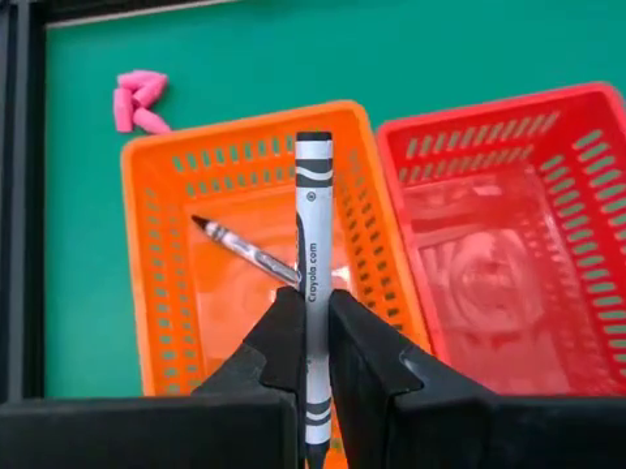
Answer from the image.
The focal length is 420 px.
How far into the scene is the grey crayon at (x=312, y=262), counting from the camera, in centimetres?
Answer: Approx. 9.8 cm.
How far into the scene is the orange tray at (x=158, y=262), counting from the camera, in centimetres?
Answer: Approx. 19.2 cm.
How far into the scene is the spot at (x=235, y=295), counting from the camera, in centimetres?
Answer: Approx. 22.7 cm.
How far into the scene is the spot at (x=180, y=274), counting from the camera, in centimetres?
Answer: Approx. 21.5 cm.
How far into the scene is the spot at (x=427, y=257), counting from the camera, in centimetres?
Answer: Approx. 23.8 cm.
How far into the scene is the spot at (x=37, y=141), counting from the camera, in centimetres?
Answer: Approx. 24.0 cm.
